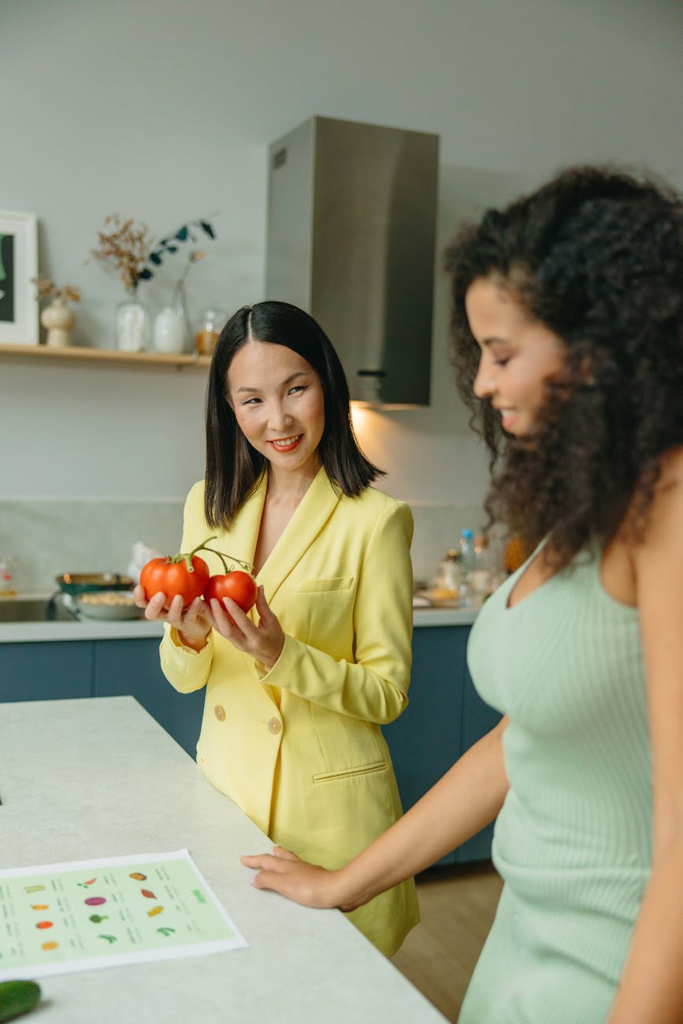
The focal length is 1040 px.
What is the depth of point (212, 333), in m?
3.455
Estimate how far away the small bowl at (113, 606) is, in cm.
293.4
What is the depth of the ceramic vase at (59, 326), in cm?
326.8
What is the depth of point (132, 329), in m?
3.340
